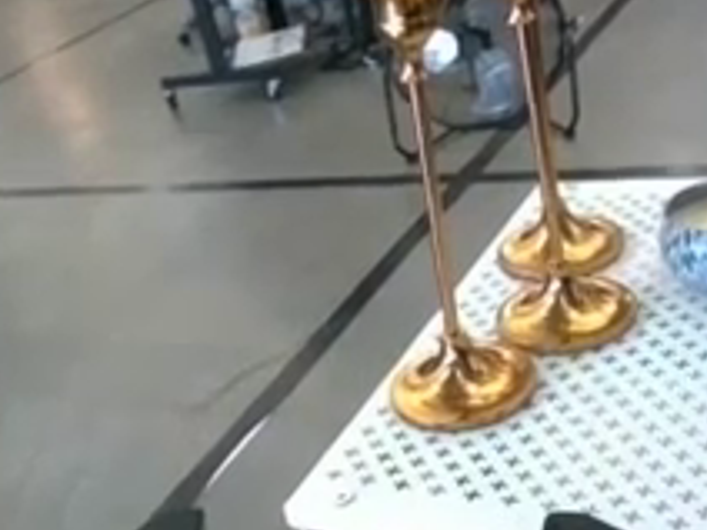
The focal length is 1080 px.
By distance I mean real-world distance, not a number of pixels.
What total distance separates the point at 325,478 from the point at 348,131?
372.7cm

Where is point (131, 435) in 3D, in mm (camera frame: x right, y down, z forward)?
(-576, 440, 2735)

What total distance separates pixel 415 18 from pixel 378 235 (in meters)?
2.909

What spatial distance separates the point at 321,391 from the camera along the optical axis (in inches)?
105.48

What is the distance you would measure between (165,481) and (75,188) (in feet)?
6.914

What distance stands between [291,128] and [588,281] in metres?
3.840

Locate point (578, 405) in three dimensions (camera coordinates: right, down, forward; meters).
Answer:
(0.099, 0.063, 0.485)

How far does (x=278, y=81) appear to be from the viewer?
4.860 m

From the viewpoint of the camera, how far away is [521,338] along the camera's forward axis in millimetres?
533

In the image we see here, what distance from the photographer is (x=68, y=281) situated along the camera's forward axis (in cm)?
362.0

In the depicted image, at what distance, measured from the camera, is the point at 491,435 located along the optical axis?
47.9 centimetres

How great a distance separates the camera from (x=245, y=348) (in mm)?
2958

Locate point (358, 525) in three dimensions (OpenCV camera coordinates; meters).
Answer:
(0.002, 0.109, 0.446)

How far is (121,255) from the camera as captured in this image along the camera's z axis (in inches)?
145.46

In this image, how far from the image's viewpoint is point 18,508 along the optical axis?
2579 mm

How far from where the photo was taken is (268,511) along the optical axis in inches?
91.32
